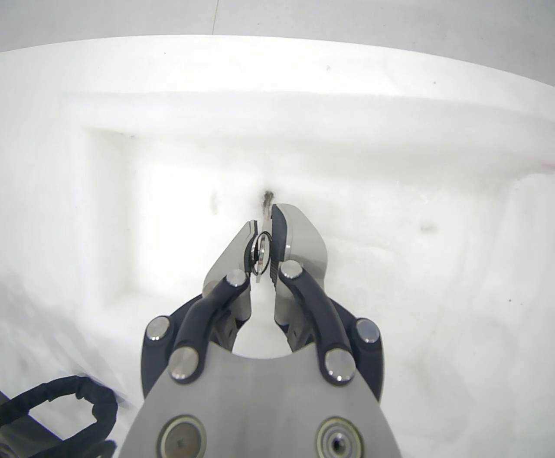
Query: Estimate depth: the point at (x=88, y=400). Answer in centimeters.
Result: From the lens, the point at (x=88, y=400) is about 22.3 cm away.
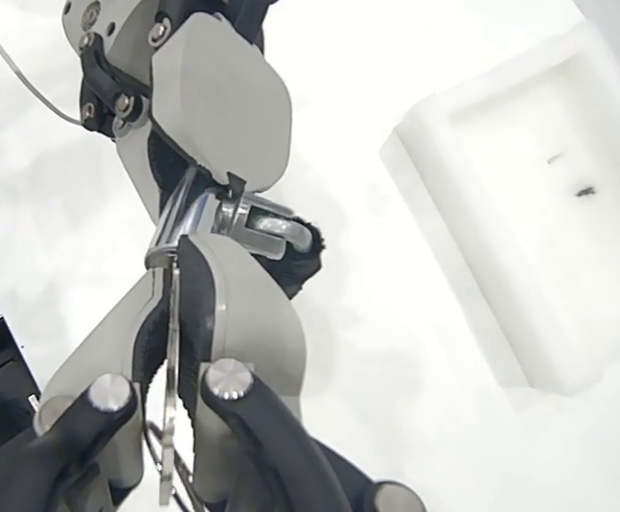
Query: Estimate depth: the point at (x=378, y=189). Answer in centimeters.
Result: From the lens, the point at (x=378, y=189) is about 43.9 cm away.
